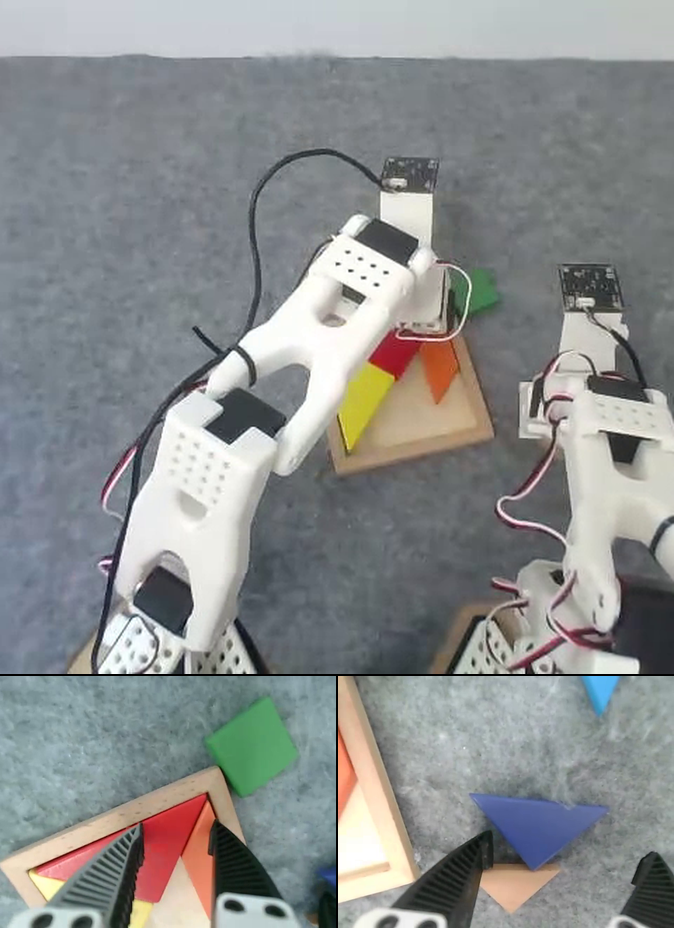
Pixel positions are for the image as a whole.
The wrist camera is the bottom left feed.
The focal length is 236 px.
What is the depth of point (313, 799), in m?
0.135
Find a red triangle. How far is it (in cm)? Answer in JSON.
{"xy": [168, 844], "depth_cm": 12.8}
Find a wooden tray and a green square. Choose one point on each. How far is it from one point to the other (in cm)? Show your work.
Wooden tray: pixel (157, 799), depth: about 12.1 cm
Green square: pixel (252, 743), depth: about 11.6 cm
Offset across the image: about 5.3 cm
Depth offset = 12.1 - 11.6 = 0.5 cm
Distance = sqrt(offset across the image^2 + depth offset^2) = sqrt(5.3^2 + 0.5^2) = 5.3 cm
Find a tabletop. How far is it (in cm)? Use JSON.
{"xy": [79, 739], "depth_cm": 11.2}
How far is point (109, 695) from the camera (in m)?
0.108
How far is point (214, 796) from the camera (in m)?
0.123
